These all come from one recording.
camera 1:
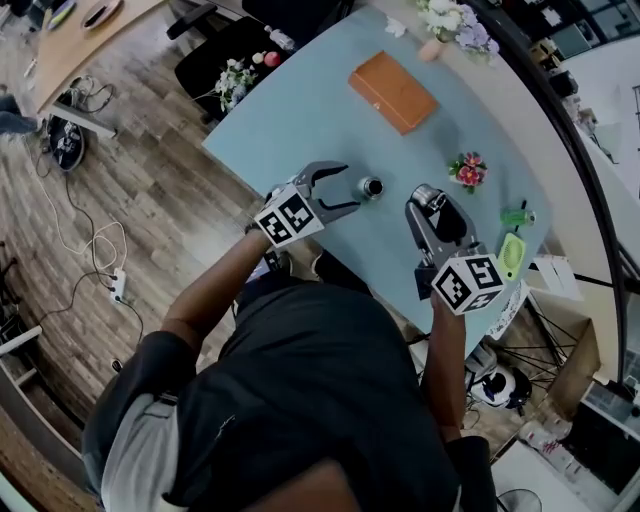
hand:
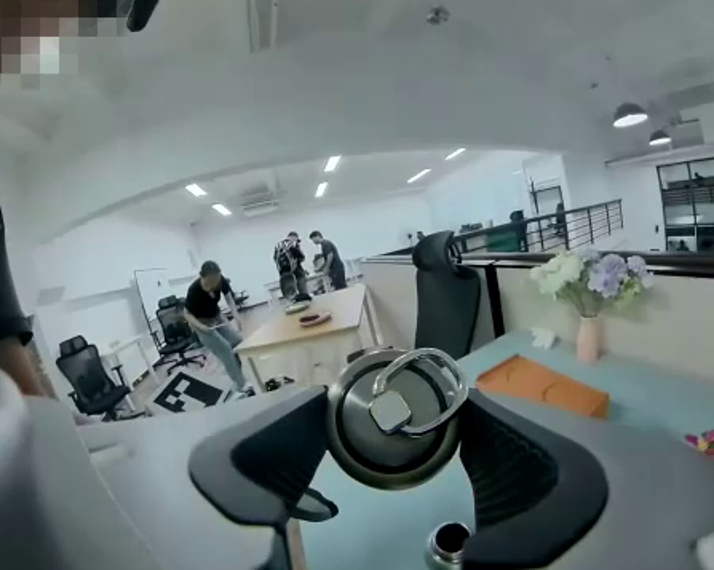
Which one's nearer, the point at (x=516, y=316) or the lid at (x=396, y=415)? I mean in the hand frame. I'd say the lid at (x=396, y=415).
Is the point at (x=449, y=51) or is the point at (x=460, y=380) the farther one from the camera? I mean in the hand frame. Looks like the point at (x=449, y=51).
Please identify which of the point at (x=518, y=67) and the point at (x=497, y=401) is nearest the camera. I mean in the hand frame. Should be the point at (x=497, y=401).
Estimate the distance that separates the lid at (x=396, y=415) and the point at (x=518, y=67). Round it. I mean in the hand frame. Somewhere around 4.25m.
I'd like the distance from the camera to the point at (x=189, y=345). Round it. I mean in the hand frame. It's about 3.58m away.
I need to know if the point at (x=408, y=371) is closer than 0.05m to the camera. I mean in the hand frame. no
